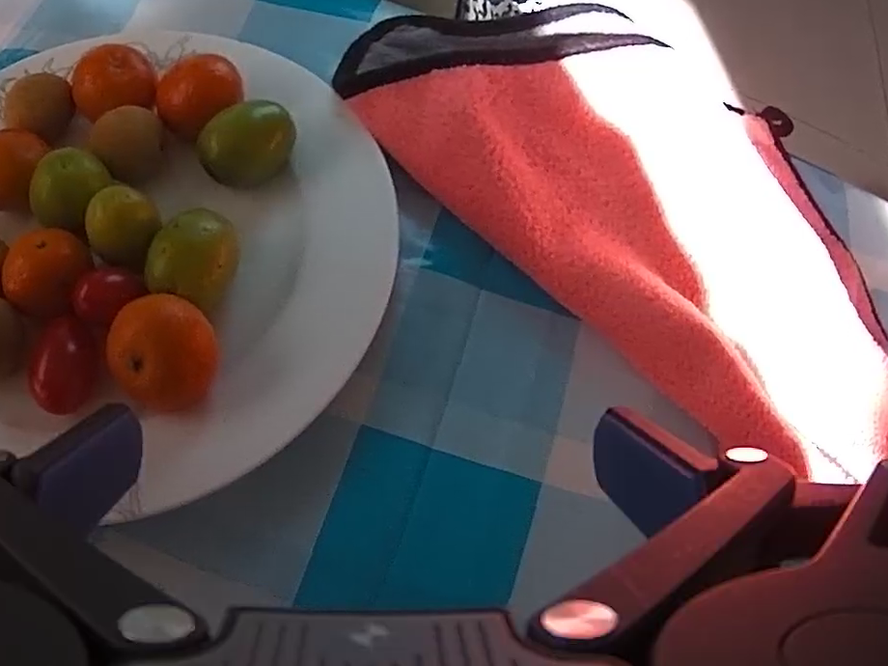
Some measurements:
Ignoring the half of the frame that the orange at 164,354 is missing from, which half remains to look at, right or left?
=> Left
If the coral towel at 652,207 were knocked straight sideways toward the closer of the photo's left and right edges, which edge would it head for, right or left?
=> Right
